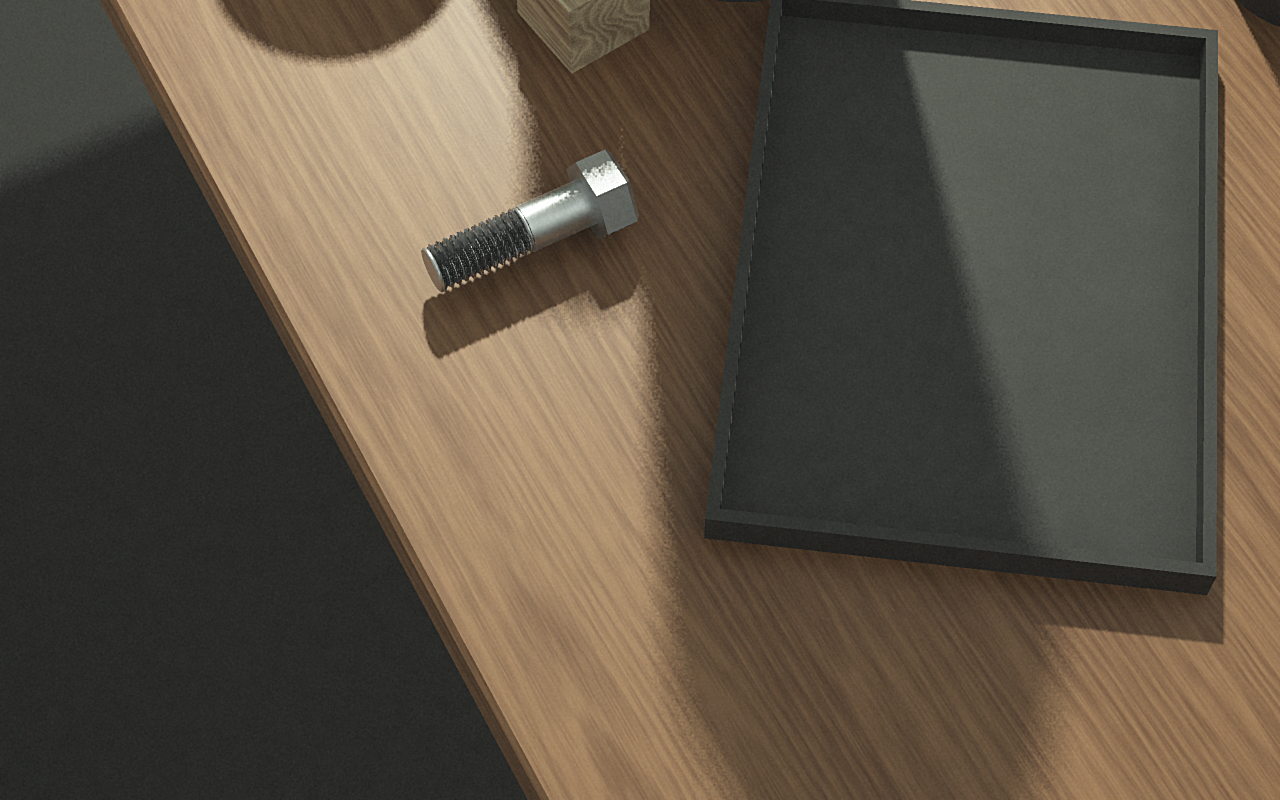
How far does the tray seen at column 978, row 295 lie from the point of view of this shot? 0.723 m
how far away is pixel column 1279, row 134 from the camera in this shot 0.757 m
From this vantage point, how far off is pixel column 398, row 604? 1.512 m
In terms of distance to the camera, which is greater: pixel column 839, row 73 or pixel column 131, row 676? pixel column 131, row 676
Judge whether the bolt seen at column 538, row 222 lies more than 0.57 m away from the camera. yes
